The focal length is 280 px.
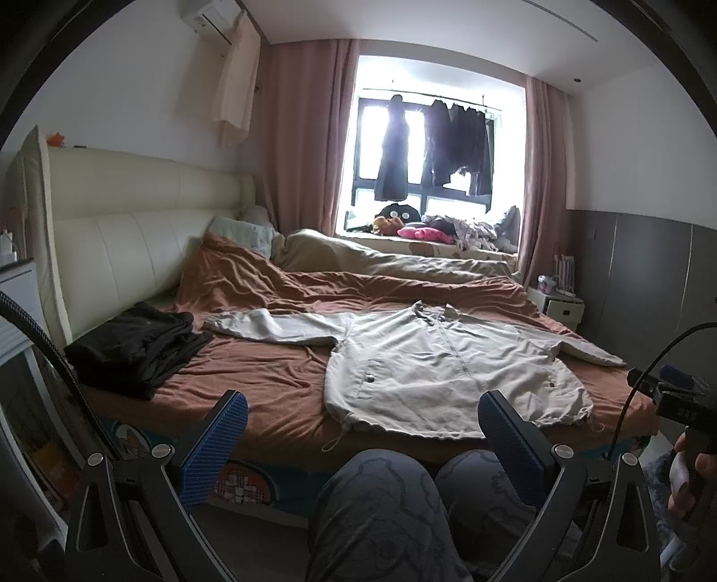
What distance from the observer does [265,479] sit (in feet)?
1.345

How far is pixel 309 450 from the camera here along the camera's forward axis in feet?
1.293

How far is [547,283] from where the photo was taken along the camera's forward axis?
1.609 m

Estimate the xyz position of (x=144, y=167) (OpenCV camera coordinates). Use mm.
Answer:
(-917, -604, 782)

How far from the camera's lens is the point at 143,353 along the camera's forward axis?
0.409 metres

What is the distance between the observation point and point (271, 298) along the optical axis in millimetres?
1066

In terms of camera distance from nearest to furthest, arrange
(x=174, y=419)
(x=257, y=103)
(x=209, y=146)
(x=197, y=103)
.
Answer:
(x=174, y=419) → (x=197, y=103) → (x=209, y=146) → (x=257, y=103)

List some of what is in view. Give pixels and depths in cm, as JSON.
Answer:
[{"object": "large beige zip jacket", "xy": [430, 363], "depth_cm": 66.0}]

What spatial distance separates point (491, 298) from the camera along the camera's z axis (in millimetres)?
1156

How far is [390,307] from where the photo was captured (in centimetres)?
111.0

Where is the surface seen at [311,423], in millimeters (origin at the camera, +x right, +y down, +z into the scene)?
(-83, 191, 432)

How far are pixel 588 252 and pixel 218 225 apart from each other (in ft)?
8.135

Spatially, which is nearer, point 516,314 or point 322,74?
point 516,314

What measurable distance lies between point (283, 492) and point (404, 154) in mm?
2463

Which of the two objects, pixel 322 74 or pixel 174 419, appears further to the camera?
pixel 322 74

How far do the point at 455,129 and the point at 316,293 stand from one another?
197.5cm

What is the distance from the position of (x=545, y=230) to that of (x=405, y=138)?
4.641 feet

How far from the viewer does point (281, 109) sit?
161.8 centimetres
